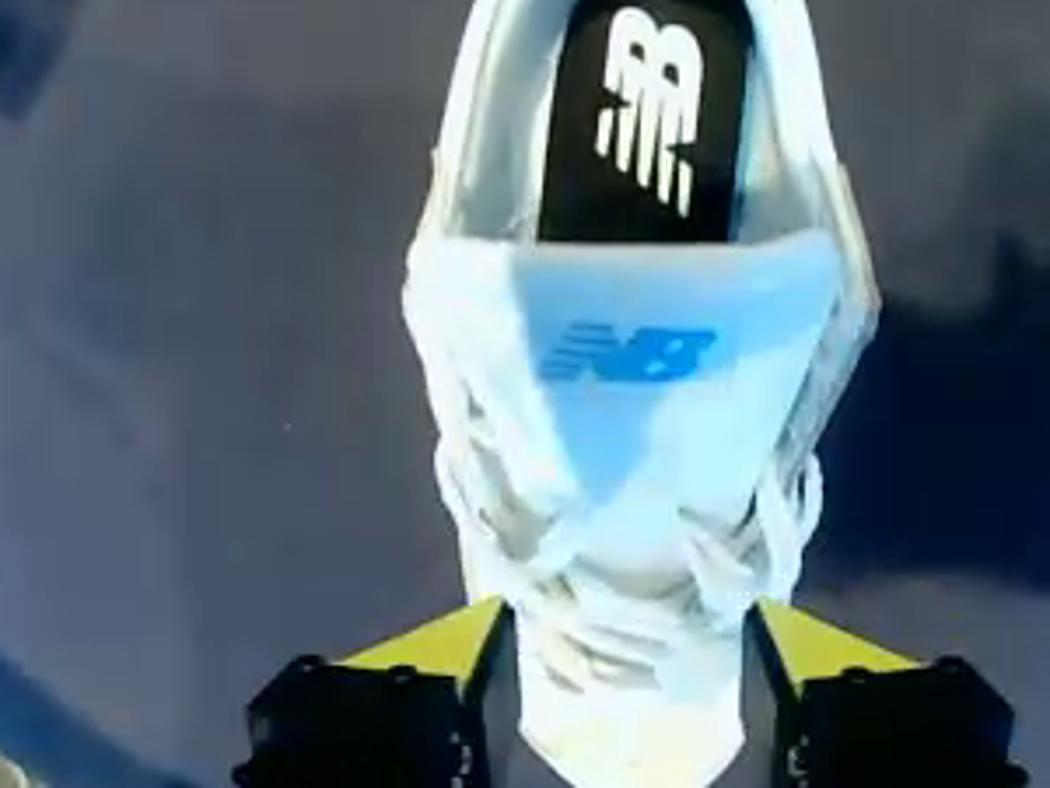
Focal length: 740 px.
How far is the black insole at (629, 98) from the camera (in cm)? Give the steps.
True span ≈ 4.7 cm
Edge pixels: (554, 91), (742, 110)
Apparent span = √((742 - 554)² + (110 - 91)²) = 189 px
Distance = focal length · true span / apparent span = 740 · 4.7 / 189 = 18.4 cm
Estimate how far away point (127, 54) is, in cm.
25.3
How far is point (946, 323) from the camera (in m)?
0.245
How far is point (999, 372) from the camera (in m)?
0.245
